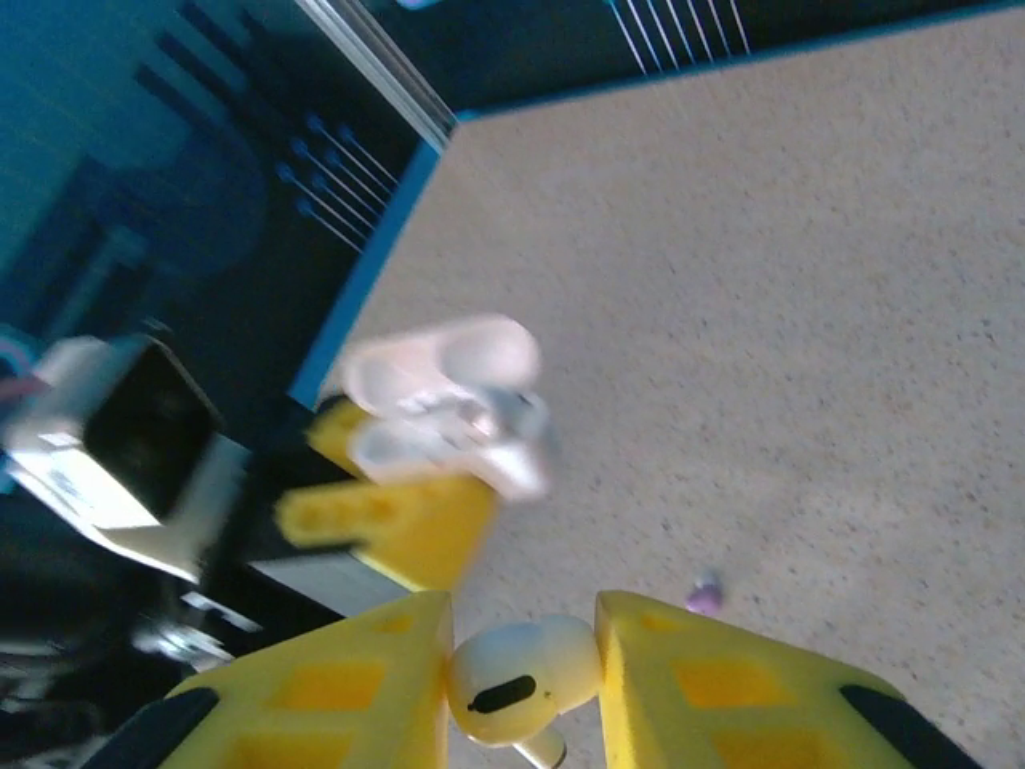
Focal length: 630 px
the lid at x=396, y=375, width 0.8 in
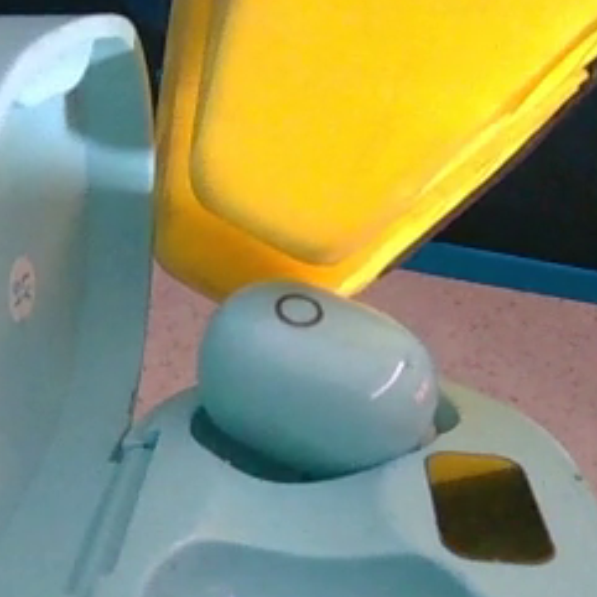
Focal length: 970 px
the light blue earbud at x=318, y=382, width 0.6 in
